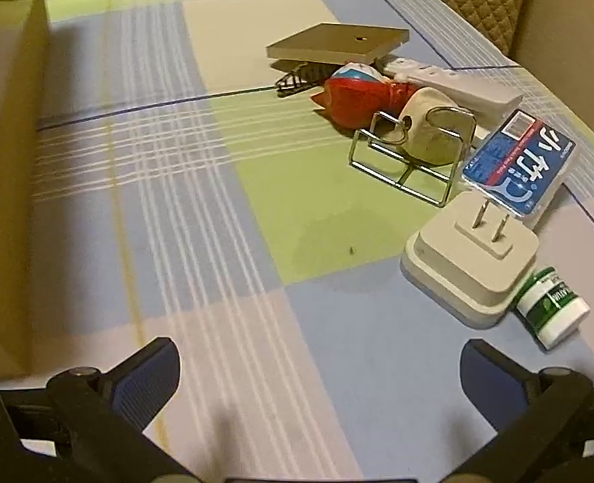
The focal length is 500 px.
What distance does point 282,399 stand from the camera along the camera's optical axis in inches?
8.49

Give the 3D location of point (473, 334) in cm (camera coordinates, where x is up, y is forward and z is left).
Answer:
(-4.9, 24.4, -9.1)

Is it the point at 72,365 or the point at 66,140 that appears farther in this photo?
the point at 66,140

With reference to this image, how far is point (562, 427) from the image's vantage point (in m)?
0.071

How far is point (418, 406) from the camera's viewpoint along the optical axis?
217mm

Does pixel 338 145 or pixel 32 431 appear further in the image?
pixel 338 145

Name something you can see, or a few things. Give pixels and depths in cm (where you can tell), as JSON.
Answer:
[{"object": "wire rack", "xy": [404, 157]}, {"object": "flat tan board", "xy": [337, 43], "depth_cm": 36.4}, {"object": "checked tablecloth", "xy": [212, 174], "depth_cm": 30.4}, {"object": "red toy", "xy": [357, 100], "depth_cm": 31.3}, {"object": "white power strip", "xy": [458, 83], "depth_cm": 33.5}]

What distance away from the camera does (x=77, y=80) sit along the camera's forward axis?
35.8 centimetres

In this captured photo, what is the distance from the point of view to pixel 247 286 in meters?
0.253

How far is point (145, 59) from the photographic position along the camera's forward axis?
383 mm

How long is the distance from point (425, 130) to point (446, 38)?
218 mm

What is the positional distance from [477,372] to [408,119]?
216 mm

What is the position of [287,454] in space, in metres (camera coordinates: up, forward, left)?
(-0.091, 0.199, 0.005)

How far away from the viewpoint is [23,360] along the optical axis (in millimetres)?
201

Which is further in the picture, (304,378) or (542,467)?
(304,378)

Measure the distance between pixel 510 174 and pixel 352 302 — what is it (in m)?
0.123

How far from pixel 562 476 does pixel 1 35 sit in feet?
0.965

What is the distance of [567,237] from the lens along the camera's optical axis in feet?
0.967
